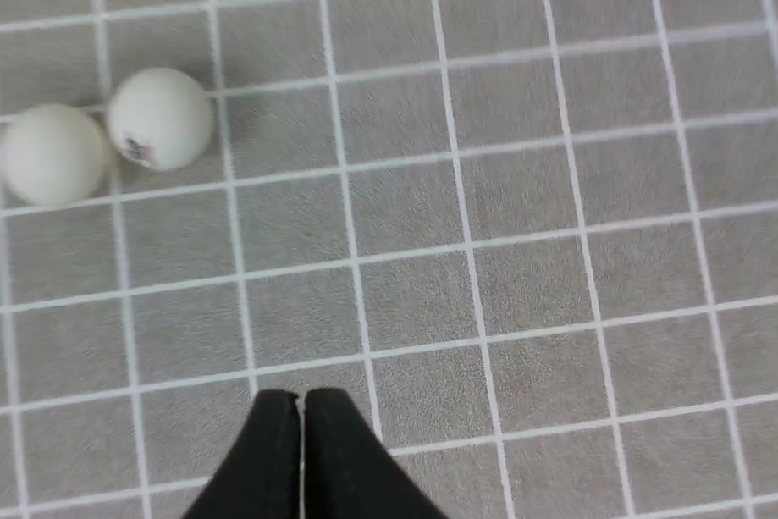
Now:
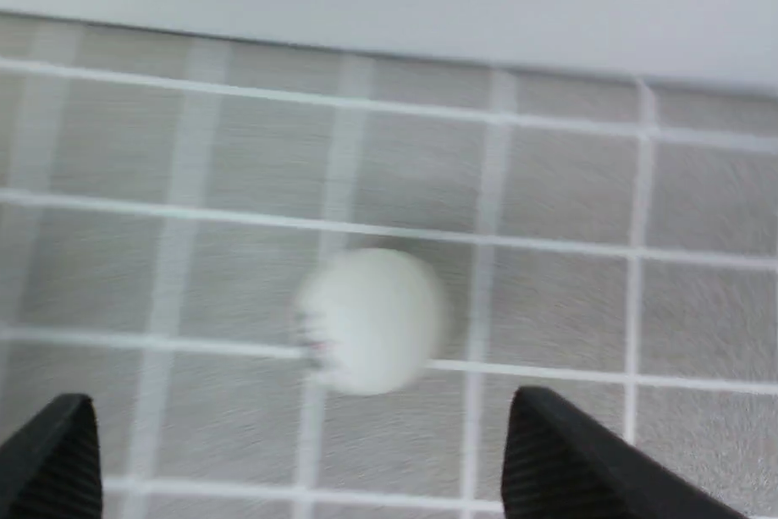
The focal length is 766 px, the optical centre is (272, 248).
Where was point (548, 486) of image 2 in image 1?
on the gripper
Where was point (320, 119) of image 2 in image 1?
out of view
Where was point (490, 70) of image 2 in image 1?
out of view
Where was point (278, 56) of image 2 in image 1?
out of view
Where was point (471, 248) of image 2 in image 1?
out of view
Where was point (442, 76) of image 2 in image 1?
out of view
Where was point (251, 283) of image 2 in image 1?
out of view
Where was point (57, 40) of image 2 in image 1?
out of view
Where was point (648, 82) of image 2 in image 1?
out of view
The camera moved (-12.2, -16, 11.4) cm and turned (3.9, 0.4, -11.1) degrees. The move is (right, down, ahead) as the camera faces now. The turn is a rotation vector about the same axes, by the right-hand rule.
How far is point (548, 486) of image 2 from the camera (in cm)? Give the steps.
Match in image 1: it moves with the camera, so can't triangulate
Depth by eye ≈ 10.1 cm
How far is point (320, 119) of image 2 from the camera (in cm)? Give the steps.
Match in image 1: out of view, so can't triangulate
Depth by eye ≈ 23.8 cm
